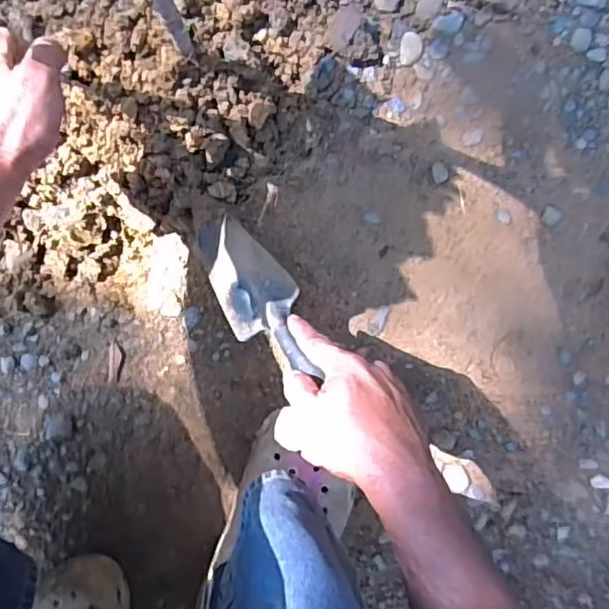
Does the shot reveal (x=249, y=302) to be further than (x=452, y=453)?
No

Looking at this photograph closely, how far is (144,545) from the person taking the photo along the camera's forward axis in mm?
596

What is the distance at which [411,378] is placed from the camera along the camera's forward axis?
59.4 centimetres

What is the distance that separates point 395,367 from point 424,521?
0.231m

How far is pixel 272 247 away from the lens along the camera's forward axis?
572 mm

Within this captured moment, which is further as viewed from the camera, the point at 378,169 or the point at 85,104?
the point at 378,169

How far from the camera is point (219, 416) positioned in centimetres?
58.8

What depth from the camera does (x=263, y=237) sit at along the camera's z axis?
57.1cm

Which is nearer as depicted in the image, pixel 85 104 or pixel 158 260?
pixel 85 104

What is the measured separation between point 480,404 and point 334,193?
0.827 ft

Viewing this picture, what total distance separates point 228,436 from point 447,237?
0.291m

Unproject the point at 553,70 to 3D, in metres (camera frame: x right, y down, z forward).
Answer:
(0.234, -0.221, 0.555)

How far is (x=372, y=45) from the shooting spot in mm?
534

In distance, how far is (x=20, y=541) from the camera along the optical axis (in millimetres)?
587

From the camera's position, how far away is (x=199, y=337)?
1.899ft

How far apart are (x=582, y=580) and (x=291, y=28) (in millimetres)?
607

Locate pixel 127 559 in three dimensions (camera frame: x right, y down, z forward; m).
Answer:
(-0.178, 0.254, 0.594)

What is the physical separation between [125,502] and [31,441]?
11.2 cm

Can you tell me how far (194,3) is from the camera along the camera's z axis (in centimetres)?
50.3

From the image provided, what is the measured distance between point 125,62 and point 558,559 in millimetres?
634

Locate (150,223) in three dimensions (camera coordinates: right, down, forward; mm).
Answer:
(-154, -81, 569)
